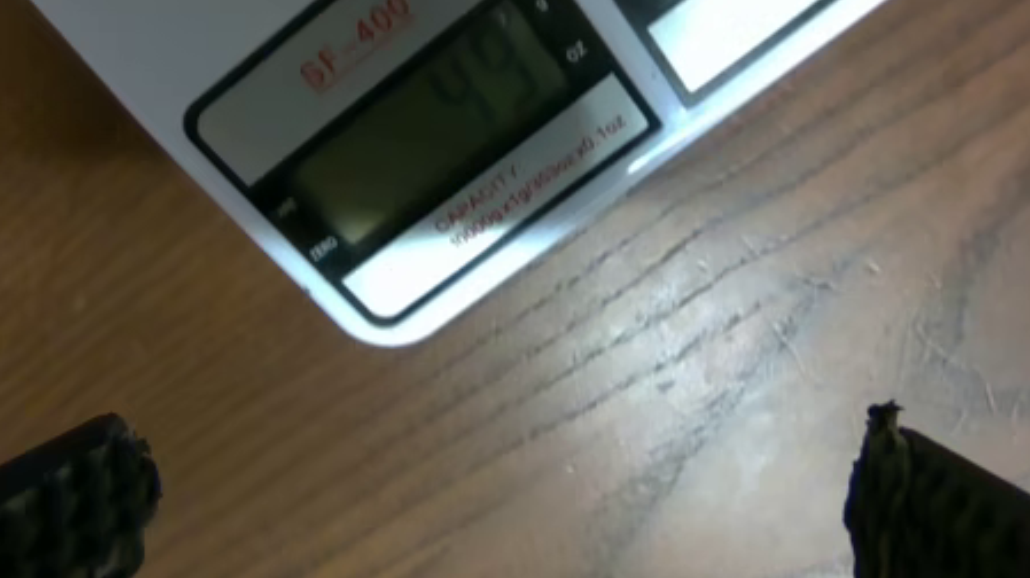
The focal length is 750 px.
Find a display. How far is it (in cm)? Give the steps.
Pixel: (464, 104)
Edge pixels: (324, 216), (540, 43)
Size in pixels = sqrt((540 - 324)^2 + (216 - 43)^2) = 277 px
Real size: about 5.1 cm
Distance = focal length * real size / size in pixels = 750 * 5.1 / 277 = 13.8 cm
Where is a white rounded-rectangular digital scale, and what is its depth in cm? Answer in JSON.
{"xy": [423, 21], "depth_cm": 12.9}
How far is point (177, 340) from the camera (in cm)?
16.6
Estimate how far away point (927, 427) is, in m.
0.175
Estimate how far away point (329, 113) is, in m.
0.133
